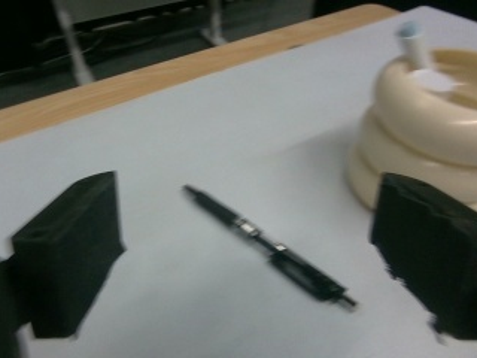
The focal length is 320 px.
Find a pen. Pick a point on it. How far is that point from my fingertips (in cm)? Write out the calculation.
Where the fingertips would meet: pixel (243, 200), depth ≈ 11.4 cm
Pen: pixel (269, 246), depth ≈ 22.5 cm
Forward = object depth − fingertip depth = 22.5 − 11.4 = 11.1 cm
Right of the fingertips ≈ 2.7 cm
Down from the fingertips ≈ 3.9 cm
Total distance = √(forward² + right² + down²) = √(11.1² + 2.7² + 3.9²) = 12.1 cm
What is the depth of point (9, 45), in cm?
144.0
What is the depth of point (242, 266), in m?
0.220
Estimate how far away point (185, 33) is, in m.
1.965
